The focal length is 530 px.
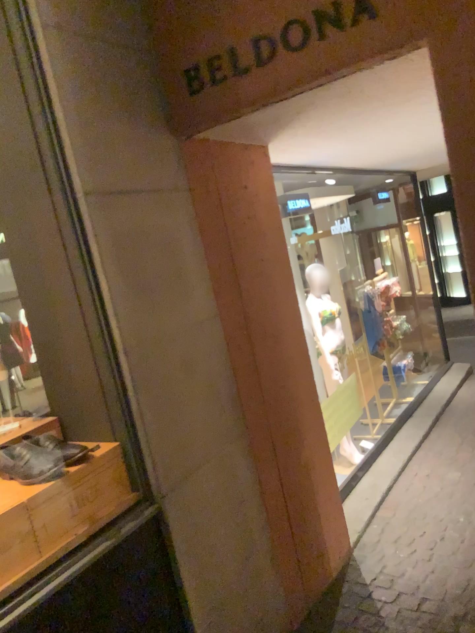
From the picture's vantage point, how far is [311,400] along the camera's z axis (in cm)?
263

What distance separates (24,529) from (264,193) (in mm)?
1721

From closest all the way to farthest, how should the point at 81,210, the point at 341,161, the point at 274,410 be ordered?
the point at 81,210 < the point at 274,410 < the point at 341,161

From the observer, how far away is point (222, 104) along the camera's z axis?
190 centimetres

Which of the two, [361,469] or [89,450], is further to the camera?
[361,469]

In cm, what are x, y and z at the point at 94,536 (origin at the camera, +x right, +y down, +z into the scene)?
(-42, 67, 157)

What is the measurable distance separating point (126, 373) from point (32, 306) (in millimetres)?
448

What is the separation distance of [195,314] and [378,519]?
1.90 metres

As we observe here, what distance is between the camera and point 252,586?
81.5 inches

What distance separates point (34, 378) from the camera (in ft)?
6.47

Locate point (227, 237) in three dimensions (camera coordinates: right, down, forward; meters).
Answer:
(-0.04, -0.30, 2.23)

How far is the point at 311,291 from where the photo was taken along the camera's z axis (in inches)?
180

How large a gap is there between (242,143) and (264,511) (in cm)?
160

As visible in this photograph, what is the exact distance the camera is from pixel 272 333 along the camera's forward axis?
2438 mm

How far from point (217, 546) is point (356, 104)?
179cm

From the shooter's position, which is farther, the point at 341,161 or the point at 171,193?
the point at 341,161

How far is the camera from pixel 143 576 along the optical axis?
1671 millimetres

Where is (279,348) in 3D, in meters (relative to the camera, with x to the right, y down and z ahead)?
(0.20, 0.18, 2.47)

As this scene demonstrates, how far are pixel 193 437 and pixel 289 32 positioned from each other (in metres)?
1.41

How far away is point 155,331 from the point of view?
1.79 metres

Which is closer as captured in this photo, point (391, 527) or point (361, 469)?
point (391, 527)

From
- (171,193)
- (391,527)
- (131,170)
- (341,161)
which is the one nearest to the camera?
(131,170)

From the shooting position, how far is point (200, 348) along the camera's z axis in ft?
6.56
